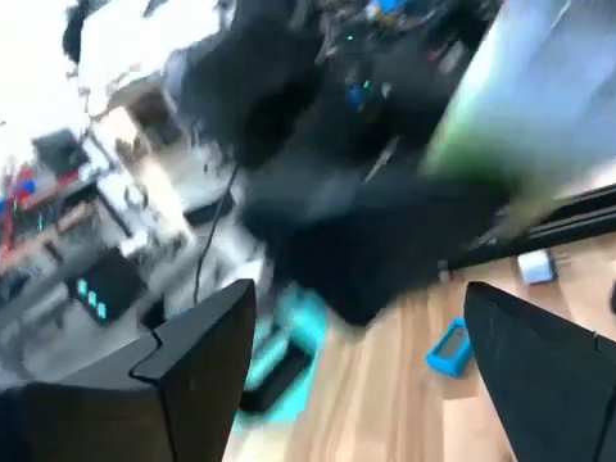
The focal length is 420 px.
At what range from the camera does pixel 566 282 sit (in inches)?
17.44

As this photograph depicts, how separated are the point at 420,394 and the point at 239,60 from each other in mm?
366

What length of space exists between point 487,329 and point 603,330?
14.69 inches

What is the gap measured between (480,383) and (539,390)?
0.360 m

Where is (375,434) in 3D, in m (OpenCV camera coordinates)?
(0.066, 0.198, 0.399)

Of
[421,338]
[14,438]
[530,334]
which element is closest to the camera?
[14,438]

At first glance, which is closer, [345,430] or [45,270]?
[345,430]

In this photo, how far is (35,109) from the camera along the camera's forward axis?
10.801 feet

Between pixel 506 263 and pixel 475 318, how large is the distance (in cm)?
47.2

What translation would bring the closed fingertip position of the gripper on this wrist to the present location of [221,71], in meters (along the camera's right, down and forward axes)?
(-0.050, -0.084, 0.060)

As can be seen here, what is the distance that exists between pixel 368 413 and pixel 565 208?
1.194 ft

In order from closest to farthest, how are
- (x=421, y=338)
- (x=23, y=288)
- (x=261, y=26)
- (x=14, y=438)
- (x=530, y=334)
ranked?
(x=14, y=438)
(x=530, y=334)
(x=261, y=26)
(x=421, y=338)
(x=23, y=288)

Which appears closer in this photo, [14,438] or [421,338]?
[14,438]

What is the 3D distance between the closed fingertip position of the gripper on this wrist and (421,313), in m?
0.435

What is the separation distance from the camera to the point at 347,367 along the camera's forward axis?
49.9cm

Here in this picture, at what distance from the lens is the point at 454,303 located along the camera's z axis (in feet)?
1.653

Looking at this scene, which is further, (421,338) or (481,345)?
(421,338)

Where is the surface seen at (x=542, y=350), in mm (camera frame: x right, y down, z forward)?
(42, 22, 72)

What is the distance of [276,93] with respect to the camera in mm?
177

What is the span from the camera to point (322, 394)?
1.578 ft

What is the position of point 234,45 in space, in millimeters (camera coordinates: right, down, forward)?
(-30, -75, 170)

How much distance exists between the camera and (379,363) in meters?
0.478

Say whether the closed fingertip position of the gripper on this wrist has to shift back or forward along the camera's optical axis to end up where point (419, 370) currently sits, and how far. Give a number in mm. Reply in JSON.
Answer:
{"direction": "forward", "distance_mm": 333}

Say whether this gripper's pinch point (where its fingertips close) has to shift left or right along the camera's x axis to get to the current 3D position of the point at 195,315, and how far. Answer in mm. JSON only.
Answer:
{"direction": "left", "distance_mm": 38}

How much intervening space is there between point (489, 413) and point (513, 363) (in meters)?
0.331

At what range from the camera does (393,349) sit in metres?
0.487

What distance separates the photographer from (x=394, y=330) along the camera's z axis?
0.514 metres
